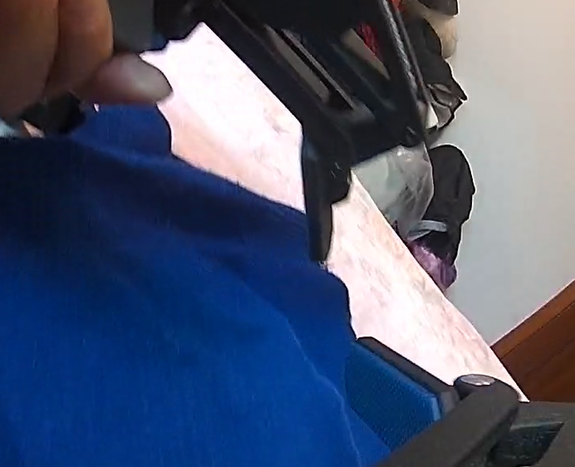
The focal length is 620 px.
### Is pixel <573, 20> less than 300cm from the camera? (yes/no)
Yes.

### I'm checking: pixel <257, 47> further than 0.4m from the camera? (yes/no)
No.

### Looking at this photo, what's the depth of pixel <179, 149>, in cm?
40cm.

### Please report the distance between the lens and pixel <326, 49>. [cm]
18cm.

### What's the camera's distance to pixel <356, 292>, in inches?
20in.

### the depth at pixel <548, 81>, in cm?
217cm.

